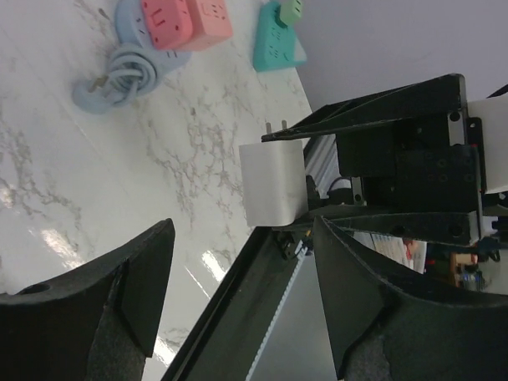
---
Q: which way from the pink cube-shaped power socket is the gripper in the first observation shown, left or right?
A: Right.
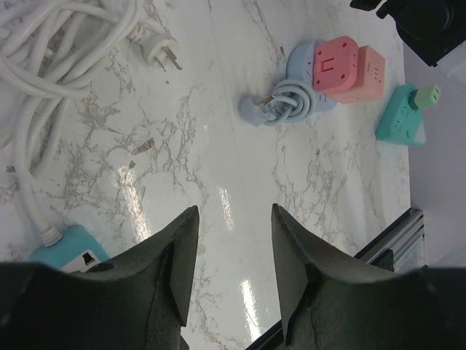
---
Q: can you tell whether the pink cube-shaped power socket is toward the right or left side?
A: Right.
